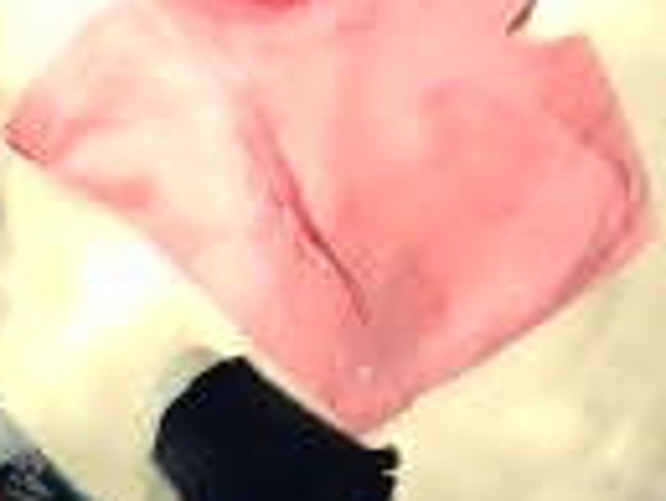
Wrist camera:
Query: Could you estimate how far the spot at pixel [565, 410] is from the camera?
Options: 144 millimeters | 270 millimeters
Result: 270 millimeters
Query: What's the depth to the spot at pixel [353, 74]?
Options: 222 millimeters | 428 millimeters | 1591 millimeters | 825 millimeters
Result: 222 millimeters
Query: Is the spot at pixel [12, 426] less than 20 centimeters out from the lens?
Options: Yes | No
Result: No
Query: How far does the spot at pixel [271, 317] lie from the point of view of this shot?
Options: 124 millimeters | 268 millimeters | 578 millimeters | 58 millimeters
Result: 268 millimeters
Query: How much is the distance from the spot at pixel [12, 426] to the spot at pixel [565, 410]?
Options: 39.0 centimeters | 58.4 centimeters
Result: 58.4 centimeters
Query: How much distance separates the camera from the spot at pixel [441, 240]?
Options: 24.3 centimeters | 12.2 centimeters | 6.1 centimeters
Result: 24.3 centimeters
